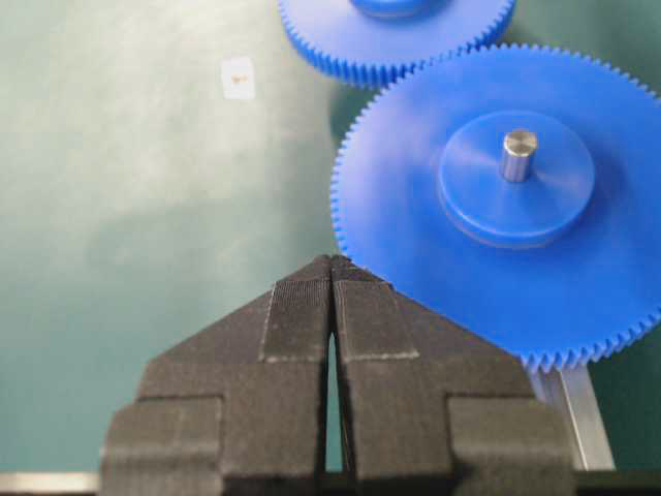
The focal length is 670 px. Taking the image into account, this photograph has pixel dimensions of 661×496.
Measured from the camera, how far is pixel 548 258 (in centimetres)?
25.2

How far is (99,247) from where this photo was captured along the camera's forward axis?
13.76 inches

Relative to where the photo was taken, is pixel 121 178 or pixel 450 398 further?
pixel 121 178

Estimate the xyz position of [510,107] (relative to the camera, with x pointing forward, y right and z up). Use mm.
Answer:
(283, 78, 63)

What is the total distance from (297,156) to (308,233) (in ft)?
0.157

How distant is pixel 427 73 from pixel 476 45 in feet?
0.127

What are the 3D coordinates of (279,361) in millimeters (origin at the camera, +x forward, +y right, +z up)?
(95, -7, -15)

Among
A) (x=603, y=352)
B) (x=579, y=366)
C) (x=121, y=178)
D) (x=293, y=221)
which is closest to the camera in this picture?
(x=603, y=352)

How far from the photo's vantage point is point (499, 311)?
9.70 inches

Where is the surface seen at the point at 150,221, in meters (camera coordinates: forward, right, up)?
(0.353, -0.093, 0.019)

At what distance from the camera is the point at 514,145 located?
24.4cm

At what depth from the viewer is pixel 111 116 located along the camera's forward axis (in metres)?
0.392

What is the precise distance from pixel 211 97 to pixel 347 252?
169 millimetres

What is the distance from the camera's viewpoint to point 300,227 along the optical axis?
337 millimetres

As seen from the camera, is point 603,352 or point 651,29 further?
point 651,29

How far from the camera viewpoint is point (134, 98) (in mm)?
395

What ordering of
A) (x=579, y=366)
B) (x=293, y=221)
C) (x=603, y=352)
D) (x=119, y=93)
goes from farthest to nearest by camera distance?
(x=119, y=93), (x=293, y=221), (x=579, y=366), (x=603, y=352)

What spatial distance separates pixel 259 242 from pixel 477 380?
0.843 ft

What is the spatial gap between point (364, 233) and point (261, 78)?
0.530 feet

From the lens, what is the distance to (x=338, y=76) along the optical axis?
1.096 ft

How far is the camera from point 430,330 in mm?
104

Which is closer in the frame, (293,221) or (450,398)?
(450,398)

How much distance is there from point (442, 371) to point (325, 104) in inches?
11.81
